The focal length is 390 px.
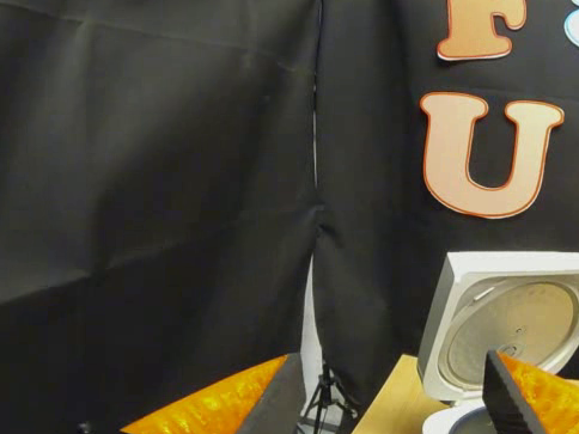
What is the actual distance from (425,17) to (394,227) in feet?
1.960

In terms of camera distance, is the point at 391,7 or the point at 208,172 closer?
the point at 208,172

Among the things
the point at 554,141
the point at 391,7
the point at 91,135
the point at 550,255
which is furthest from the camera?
the point at 391,7

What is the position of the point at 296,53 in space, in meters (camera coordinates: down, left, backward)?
(-0.445, 0.005, -0.854)

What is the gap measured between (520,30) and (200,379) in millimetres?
1085

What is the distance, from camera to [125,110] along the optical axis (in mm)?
528

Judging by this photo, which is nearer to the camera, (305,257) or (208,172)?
(208,172)

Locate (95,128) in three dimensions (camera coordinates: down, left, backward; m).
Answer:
(-0.136, 0.291, -0.493)

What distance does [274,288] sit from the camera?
0.900m

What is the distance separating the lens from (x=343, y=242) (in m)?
0.981

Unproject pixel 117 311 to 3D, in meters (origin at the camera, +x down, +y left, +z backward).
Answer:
(0.167, 0.285, -0.558)

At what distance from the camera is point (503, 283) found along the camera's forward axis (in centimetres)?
31.3

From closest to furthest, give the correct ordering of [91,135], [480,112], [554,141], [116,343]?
[91,135], [116,343], [554,141], [480,112]

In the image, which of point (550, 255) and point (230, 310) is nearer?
point (550, 255)

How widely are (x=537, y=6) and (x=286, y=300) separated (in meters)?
1.006

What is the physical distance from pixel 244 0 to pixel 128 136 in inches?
16.43

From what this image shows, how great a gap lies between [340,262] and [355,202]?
191mm

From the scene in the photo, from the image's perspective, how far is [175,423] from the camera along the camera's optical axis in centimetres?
10.2

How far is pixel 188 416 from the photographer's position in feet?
0.350

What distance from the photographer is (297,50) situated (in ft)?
2.814

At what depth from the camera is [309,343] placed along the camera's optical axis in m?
1.114

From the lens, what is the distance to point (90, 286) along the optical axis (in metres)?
0.515

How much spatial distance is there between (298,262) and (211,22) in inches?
26.00
